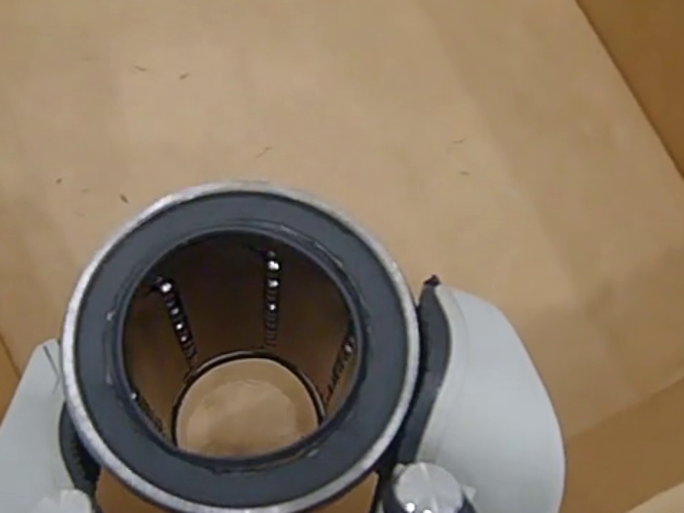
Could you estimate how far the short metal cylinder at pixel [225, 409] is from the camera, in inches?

7.6 inches

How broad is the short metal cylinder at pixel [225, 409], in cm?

5.4 centimeters

